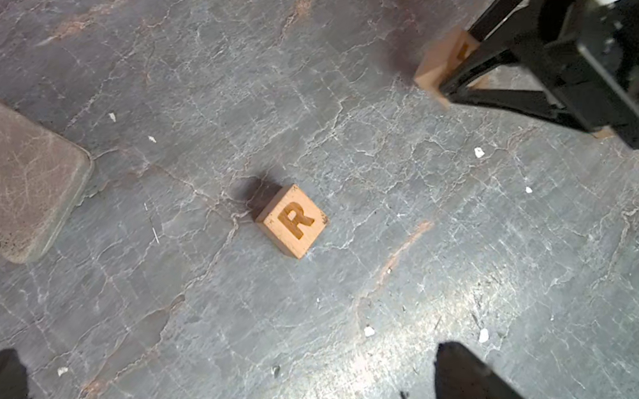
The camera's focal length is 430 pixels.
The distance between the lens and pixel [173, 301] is 268mm.
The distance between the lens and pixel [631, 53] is 202mm.
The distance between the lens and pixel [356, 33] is 319mm.
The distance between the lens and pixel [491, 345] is 338mm.
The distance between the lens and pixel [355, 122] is 315mm.
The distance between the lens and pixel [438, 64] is 297mm.
